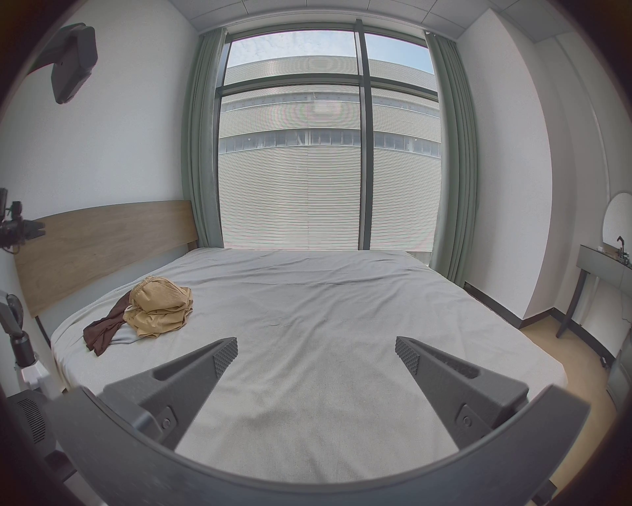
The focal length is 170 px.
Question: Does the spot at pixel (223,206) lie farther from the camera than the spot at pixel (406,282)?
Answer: yes

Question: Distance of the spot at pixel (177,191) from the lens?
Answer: 1.27 m

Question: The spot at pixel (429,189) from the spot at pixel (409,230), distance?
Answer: 0.44 m

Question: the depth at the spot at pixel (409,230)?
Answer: 1.47 m

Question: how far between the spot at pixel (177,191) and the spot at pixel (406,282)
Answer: 1.96 m

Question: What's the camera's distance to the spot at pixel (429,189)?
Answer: 1.37 m

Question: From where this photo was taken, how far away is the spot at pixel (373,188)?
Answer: 1.39 m

